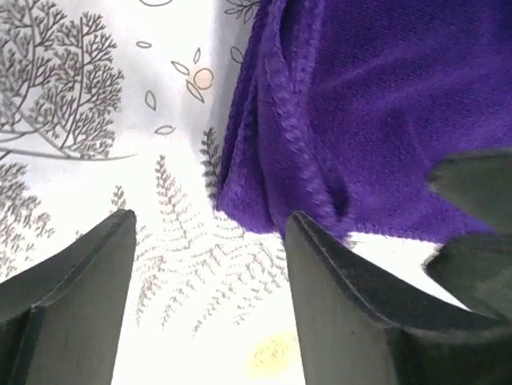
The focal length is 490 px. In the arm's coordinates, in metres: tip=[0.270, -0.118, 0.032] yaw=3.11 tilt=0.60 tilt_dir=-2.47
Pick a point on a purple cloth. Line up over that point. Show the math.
Purple cloth: at (457, 34)
Going straight down, the gripper lands at: (170, 175)
Error right in the picture ≈ 0.120 m
Error up in the picture ≈ 0.041 m
Picture right, in the arm's axes = (cos(yaw), sin(yaw)) = (cos(3.11), sin(3.11)) = (-1.000, 0.032)
Picture up, in the arm's axes = (-sin(yaw), cos(yaw)) = (-0.032, -1.000)
Move = error right × picture right + error up × picture up = 0.120 × (-1.000, 0.032) + 0.041 × (-0.032, -1.000) = (-0.121, -0.037) m
New position = tip + move = (0.270, -0.118) + (-0.121, -0.037) = (0.149, -0.155) m
Distance to move = √((-0.121)² + (-0.037)²) = 0.127 m
Lined up before the move (within 0.02 m)? 0.127 ≥ 0.02, so no
